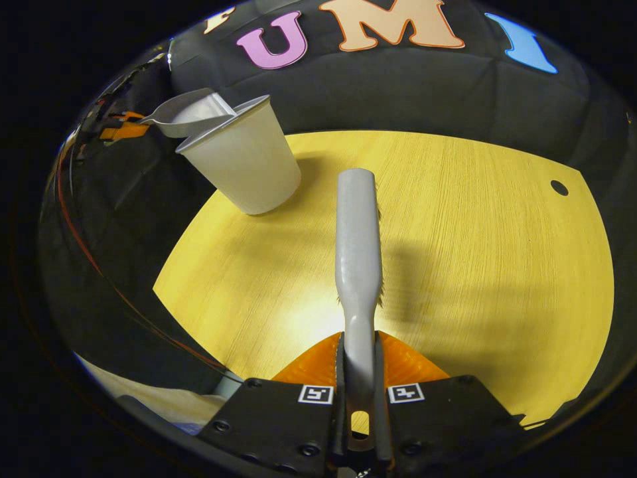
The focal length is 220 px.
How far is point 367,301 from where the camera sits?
109 mm

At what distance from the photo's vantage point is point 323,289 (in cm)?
24.6

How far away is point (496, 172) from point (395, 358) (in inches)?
14.10

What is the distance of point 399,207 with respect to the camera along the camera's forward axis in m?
0.27

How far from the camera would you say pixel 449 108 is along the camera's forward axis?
0.943 feet

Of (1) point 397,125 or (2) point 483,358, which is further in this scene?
(1) point 397,125

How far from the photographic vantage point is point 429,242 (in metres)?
0.23

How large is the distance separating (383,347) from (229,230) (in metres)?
0.34

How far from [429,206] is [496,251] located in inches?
4.51

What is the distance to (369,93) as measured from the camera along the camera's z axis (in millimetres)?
340

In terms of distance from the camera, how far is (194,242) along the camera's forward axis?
0.39 metres

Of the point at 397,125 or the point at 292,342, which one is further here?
the point at 397,125

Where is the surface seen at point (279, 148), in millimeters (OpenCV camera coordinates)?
(-63, -149, 284)

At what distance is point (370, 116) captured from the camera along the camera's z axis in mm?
400

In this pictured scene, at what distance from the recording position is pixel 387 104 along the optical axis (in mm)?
351

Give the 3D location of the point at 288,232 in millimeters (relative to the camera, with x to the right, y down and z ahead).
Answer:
(-44, -11, 313)

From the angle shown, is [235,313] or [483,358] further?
[235,313]

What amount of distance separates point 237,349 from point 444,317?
0.26 metres

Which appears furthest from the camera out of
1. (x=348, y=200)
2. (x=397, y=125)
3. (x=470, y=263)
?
(x=397, y=125)

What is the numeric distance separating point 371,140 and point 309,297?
354 mm

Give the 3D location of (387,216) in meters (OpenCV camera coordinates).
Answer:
(0.092, -0.034, 0.272)

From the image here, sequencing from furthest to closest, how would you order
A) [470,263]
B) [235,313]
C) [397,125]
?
[397,125], [235,313], [470,263]
